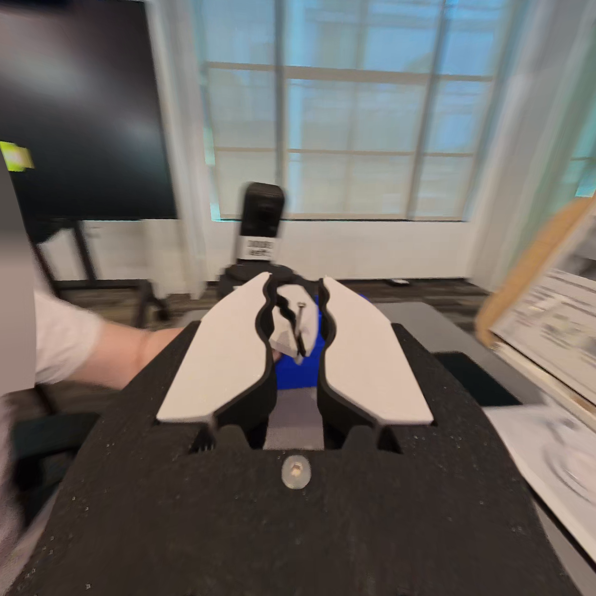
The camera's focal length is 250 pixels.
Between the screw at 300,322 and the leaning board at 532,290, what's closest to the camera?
the screw

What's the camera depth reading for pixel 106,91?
1.24 meters

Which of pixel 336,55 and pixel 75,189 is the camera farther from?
pixel 336,55

